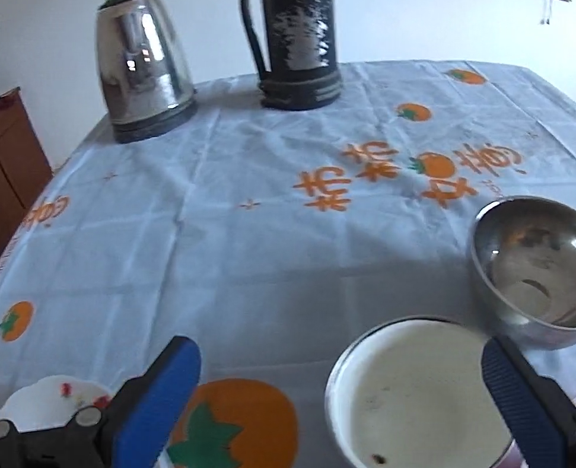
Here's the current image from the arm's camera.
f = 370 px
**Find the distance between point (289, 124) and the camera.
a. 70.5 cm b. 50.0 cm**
b

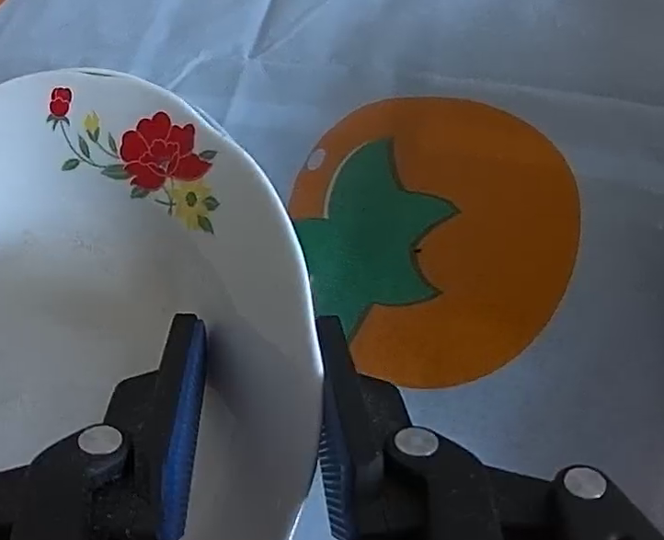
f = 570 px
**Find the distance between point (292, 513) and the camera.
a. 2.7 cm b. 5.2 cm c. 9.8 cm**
c

